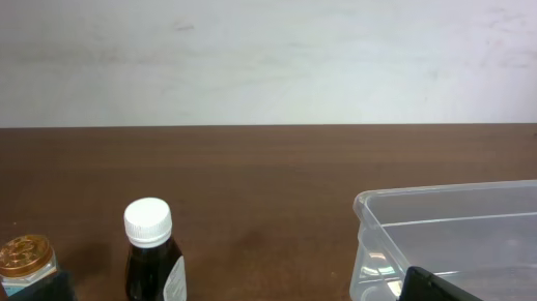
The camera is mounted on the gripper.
Q: Scanning the photo from its right edge to its left, does the centre come after or before the small gold-lidded jar seen at (25, 263)?
A: before
Q: Which of the small gold-lidded jar seen at (25, 263) or the white cap seen at (148, 221) could be slid left, as the camera sees it, without getting any closer to the other?
A: the small gold-lidded jar
Q: Does a leftward nudge carry the white cap seen at (148, 221) away from the centre or toward the centre of the image?
A: away from the centre
